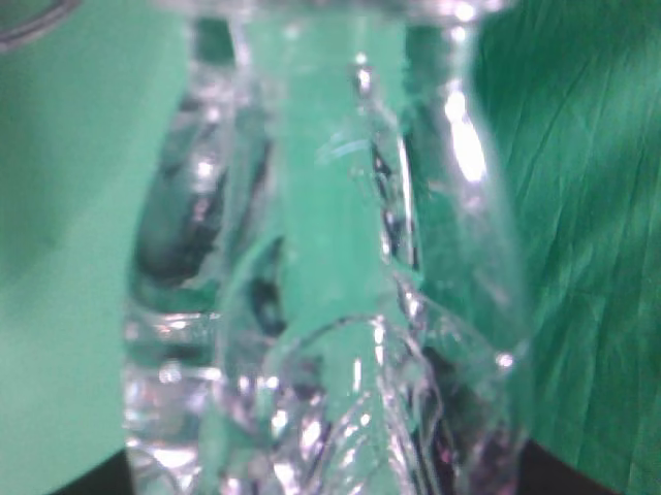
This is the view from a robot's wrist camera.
The estimated depth of the surface at 576,316 from the camera is 37.9 centimetres.
The estimated depth of the surface at 125,222 from the camera is 19.9 centimetres.
The estimated depth of the surface at 54,322 from the camera is 17.8 centimetres.
The estimated depth of the surface at 118,208 from the camera is 19.5 centimetres.
The estimated depth of the surface at 631,102 from the camera is 39.1 centimetres.
The estimated depth of the surface at 89,265 from the camera is 18.7 centimetres.
Measured from the camera, the surface at 164,70 is 20.7 centimetres away.
